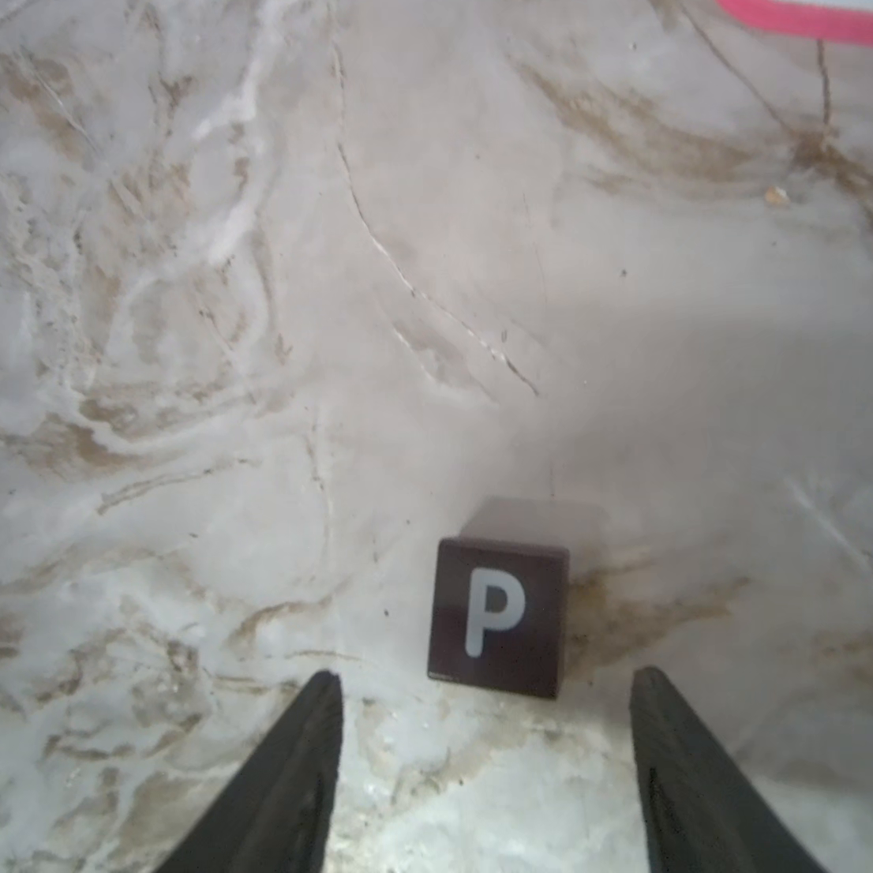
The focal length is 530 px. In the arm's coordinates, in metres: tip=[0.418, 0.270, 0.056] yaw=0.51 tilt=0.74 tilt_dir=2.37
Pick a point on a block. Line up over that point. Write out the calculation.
Block: at (501, 585)
Where the gripper would land: (516, 670)
Error right in the image: about -0.003 m
Error up in the image: about 0.017 m
Image right, in the arm's axes = (cos(yaw), sin(yaw)) = (cos(0.51), sin(0.51)) = (0.873, 0.488)
Image up, in the arm's axes = (-sin(yaw), cos(yaw)) = (-0.488, 0.873)
Move = error right * image right + error up * image up = -0.003 * (0.873, 0.488) + 0.017 * (-0.488, 0.873) = (-0.011, 0.013) m
Goal = tip + move = (0.418, 0.270) + (-0.011, 0.013) = (0.407, 0.283) m
Length of the move = sqrt((-0.011)^2 + 0.013^2) = 0.017 m
Already lined up (within 0.02 m)? 0.017 < 0.02, so yes
